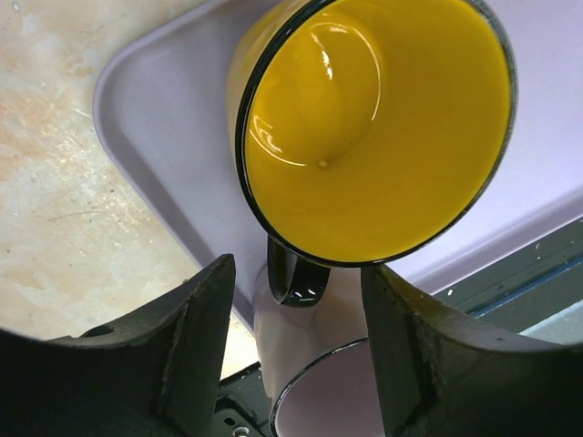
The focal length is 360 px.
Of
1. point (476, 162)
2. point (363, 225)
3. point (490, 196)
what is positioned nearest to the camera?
point (476, 162)

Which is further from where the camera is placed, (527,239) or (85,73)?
(527,239)

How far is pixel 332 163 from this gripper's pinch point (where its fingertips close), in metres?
0.064

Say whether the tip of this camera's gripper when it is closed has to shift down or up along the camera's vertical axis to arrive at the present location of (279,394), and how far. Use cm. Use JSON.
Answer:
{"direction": "down", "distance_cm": 5.5}

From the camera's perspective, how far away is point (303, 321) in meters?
0.162

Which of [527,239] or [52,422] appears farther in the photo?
[527,239]

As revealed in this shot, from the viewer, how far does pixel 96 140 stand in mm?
166

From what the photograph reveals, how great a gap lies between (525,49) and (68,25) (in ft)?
0.739

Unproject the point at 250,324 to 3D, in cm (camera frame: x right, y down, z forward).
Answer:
(-3.1, 7.1, 23.9)

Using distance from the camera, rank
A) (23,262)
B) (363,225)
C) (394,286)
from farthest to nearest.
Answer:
1. (23,262)
2. (363,225)
3. (394,286)

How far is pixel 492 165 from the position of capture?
12.3 cm

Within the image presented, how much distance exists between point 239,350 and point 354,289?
12.6 centimetres

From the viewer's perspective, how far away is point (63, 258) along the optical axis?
0.622 ft

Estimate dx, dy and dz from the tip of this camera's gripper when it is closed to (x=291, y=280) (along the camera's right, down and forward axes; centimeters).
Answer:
(-0.3, 0.8, 0.5)

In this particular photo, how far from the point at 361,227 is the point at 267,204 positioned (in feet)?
0.162

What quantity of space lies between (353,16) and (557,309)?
1.054 ft

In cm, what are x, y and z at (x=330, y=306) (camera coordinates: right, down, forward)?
(1.5, 4.0, 16.1)

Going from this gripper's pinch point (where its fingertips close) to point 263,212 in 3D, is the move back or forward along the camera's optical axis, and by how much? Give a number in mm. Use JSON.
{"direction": "back", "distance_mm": 42}

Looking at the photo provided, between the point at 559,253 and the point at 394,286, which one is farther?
the point at 559,253

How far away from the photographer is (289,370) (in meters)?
0.151

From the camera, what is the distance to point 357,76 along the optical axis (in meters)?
0.169

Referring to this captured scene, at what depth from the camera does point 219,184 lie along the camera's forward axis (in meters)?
0.188

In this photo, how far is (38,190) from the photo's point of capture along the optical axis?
0.559ft

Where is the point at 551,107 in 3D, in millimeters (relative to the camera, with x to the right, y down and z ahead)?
(158, -69, 217)

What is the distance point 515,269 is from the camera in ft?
0.932

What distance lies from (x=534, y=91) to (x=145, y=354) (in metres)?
0.244

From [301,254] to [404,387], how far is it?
5.3 cm
